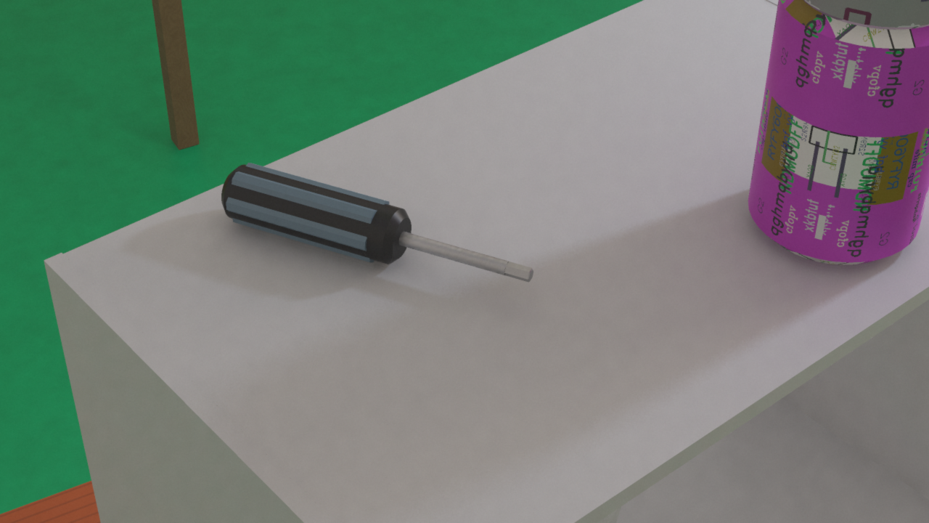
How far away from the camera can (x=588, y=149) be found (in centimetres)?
66.3

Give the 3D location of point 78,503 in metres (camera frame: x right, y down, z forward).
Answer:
(-0.299, 0.188, 1.157)

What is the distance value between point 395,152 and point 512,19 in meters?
2.890

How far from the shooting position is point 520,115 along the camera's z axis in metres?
0.685

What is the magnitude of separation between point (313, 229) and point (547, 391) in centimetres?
12.0

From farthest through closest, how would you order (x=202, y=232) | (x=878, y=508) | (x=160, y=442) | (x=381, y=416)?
(x=878, y=508) > (x=202, y=232) > (x=160, y=442) > (x=381, y=416)

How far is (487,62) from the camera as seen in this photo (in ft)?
10.981

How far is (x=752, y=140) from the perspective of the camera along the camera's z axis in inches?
26.36

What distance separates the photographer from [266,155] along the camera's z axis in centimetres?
305.2

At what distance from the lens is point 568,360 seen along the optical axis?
0.554 m

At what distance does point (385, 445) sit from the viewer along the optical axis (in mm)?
519

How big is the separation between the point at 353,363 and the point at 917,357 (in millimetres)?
368

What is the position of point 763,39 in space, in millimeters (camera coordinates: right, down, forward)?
(148, -110, 740)

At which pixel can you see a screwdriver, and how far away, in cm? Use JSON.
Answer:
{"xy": [337, 219], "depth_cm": 58.8}

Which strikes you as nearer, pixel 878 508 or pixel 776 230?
pixel 776 230

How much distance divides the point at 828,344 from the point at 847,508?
0.290m

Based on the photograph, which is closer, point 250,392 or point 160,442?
point 250,392

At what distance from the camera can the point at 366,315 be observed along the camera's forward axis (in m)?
0.574
